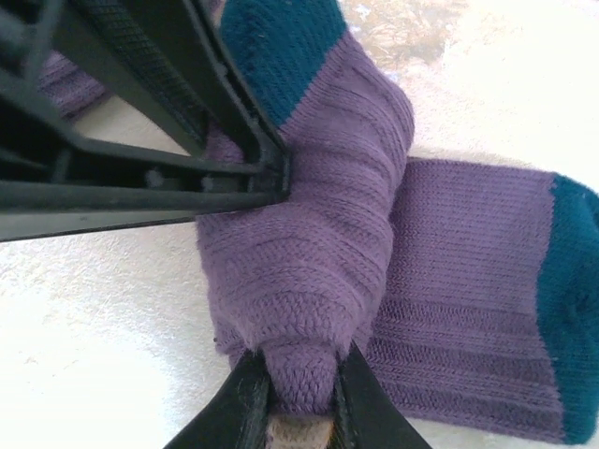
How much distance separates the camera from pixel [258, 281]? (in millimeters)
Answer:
80 mm
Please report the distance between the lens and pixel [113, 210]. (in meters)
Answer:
0.049 m
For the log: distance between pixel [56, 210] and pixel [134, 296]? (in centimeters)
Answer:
8.4 cm
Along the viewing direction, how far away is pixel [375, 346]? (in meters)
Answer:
0.115 m
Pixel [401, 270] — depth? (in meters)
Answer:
0.120 m
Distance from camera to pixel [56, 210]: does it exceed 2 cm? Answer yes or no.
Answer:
Yes
